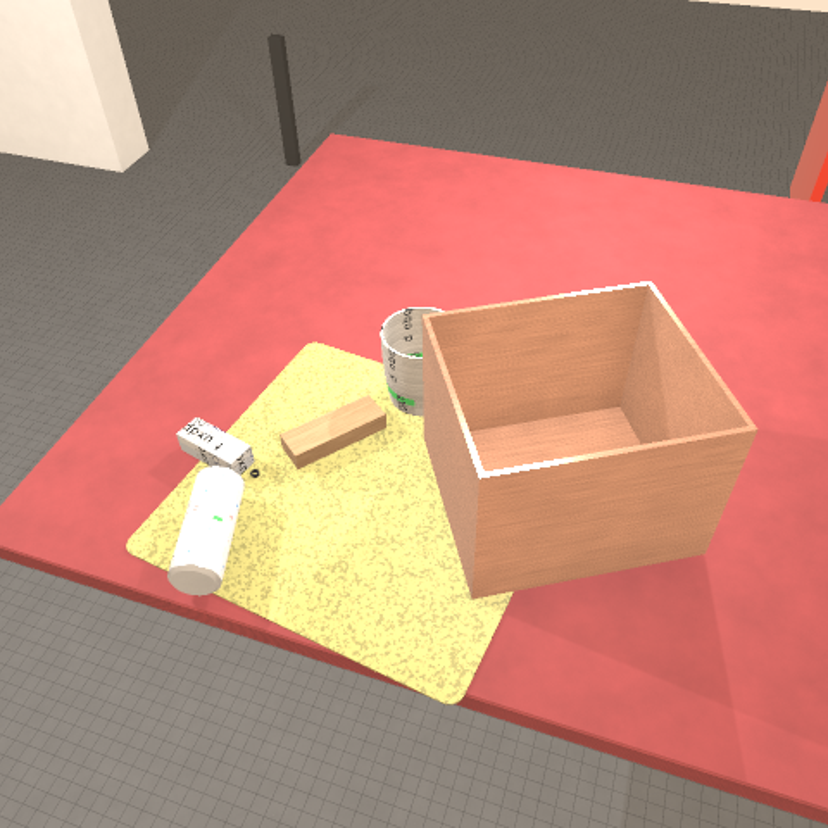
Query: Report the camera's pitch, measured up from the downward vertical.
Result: Approximately 45°
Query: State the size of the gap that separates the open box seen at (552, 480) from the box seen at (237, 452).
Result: Approximately 20 cm
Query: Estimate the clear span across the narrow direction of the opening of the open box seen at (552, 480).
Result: Approximately 21 cm
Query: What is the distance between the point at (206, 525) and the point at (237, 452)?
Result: Approximately 12 cm
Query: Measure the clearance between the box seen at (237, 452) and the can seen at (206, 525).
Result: Approximately 2 cm
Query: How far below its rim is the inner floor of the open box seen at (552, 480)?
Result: Approximately 18 cm
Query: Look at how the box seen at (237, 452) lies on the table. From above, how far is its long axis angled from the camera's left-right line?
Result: Approximately 34°
